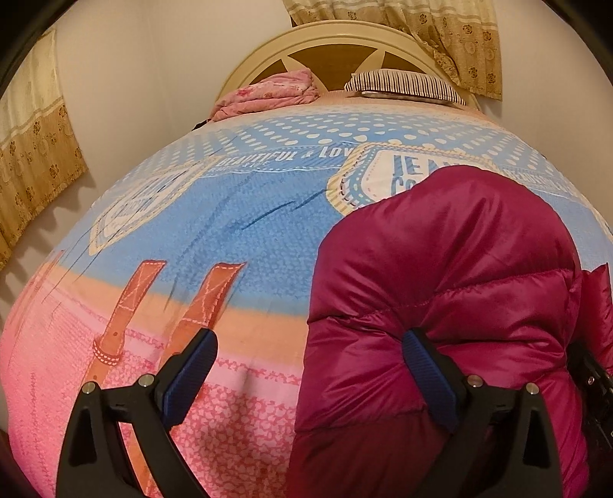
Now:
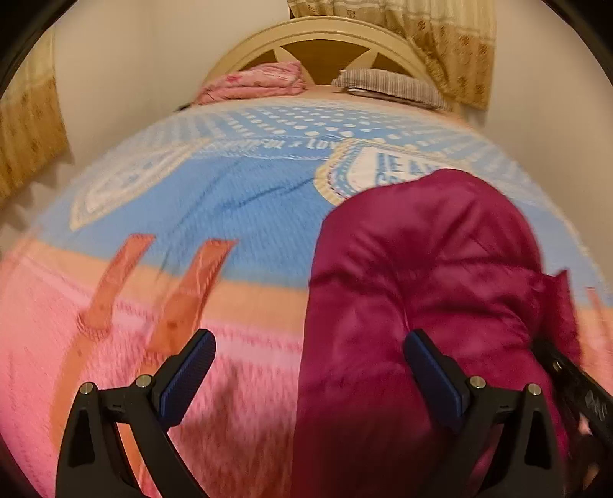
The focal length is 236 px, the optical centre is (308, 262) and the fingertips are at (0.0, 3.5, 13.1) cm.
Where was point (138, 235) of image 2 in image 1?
[150, 261]
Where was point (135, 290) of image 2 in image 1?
[146, 317]
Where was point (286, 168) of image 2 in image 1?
[297, 181]
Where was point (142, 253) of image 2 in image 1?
[153, 279]
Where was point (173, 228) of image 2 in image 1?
[182, 252]
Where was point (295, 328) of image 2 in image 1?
[302, 361]
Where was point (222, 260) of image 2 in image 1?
[229, 285]
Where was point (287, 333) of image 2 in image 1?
[292, 367]
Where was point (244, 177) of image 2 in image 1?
[254, 194]
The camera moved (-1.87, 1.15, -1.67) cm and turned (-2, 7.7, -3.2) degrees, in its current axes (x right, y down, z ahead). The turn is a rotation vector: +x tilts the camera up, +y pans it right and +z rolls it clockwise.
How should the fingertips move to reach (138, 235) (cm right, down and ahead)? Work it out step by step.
Match in image 1: (150, 261)
Lens distortion: too large to triangulate
Depth by eye ≈ 23.5 cm
Right of the camera ≈ -20.9 cm
Down from the camera ≈ -3.3 cm
Offset = (right, down, depth) − fingertips = (-20.9, -3.3, 23.5) − (0.0, 3.5, 13.1) = (-20.9, -6.8, 10.4) cm
Is that point where the fingertips would close? no
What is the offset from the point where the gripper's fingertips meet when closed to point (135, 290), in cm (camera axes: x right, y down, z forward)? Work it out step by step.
Match in image 1: (146, 317)
Lens distortion: significant, but it mostly cancels in the depth
Corrected for the turn = (146, 317) rotated by (2, -7.7, 3.2) degrees = (93, 303)
Shift in x = 93 − 135 = -42 px
Pixels from centre = 93 − 308 = -215 px
Depth = (focal length × move right − pixels from centre × move ahead) / shift = (236 × (-1.87) − (-215) × (-1.67)) / (-42) = (-441.32 − 359.05) / (-42) = -800.37 / (-42) = 19.1 cm
Right of the camera ≈ -17.5 cm
Down from the camera ≈ 2.8 cm
Offset = (right, down, depth) − fingertips = (-17.5, 2.8, 19.1) − (0.0, 3.5, 13.1) = (-17.5, -0.7, 6.0) cm
Is that point where the fingertips would close? no
